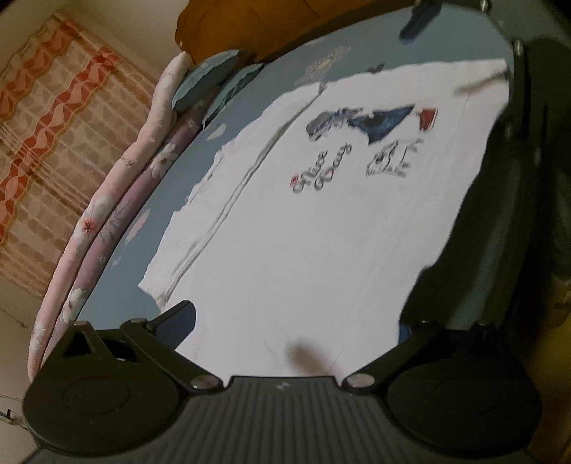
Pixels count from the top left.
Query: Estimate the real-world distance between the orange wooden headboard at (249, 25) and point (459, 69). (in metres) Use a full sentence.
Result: The segment joining the orange wooden headboard at (249, 25) and point (459, 69) has a length of 1.067 meters.
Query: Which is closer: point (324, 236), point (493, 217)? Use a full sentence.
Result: In the depth comparison of point (324, 236) and point (493, 217), the closer one is point (493, 217).
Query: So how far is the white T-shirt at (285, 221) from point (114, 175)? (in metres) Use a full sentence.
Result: The Euclidean distance from the white T-shirt at (285, 221) to point (114, 175) measures 1.008 meters.
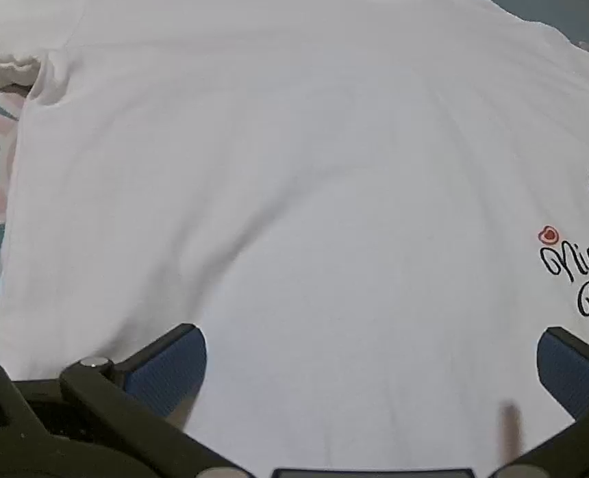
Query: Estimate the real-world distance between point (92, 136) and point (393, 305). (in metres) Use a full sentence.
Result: The segment joining point (92, 136) and point (393, 305) has a length of 0.134 meters.
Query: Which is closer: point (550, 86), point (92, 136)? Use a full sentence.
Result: In the depth comparison of point (550, 86) and point (92, 136), the closer one is point (92, 136).
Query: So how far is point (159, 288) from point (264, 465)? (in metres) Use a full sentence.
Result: The Euclidean distance from point (159, 288) to point (264, 465) measures 0.063 meters.
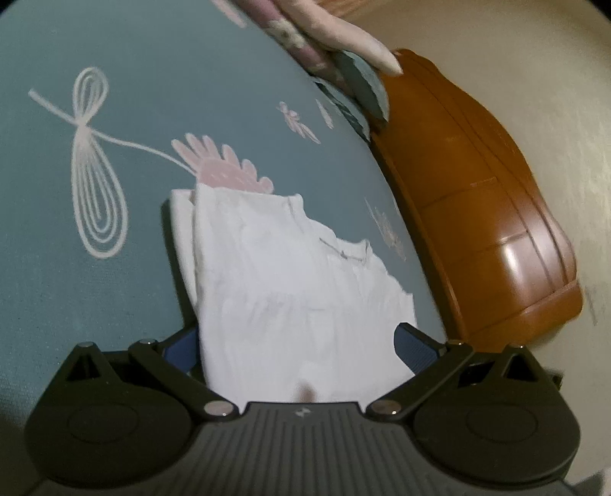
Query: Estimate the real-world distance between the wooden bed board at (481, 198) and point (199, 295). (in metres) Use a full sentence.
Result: The segment joining the wooden bed board at (481, 198) and point (199, 295) has a length of 1.154 meters.
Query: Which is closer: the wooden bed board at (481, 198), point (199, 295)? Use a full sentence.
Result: In the depth comparison of the wooden bed board at (481, 198) and point (199, 295), the closer one is point (199, 295).
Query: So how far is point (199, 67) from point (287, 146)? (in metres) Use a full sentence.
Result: The Euclidean distance from point (199, 67) to point (287, 146) measures 0.162 meters.
